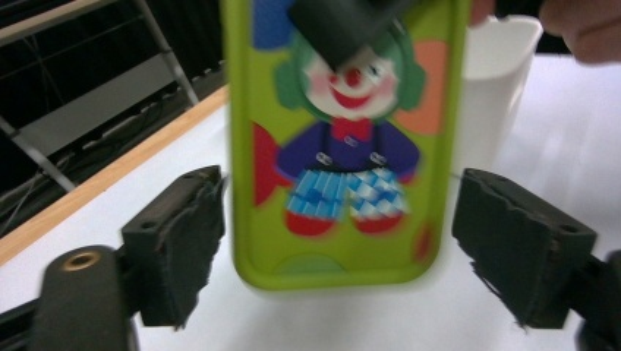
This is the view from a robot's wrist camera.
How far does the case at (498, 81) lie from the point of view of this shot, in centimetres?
19.3

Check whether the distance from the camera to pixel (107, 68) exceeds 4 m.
nope

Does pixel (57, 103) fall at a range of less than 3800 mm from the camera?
yep

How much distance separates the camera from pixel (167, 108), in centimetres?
208.2

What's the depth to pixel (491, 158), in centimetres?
24.6

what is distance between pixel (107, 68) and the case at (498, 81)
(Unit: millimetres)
2057

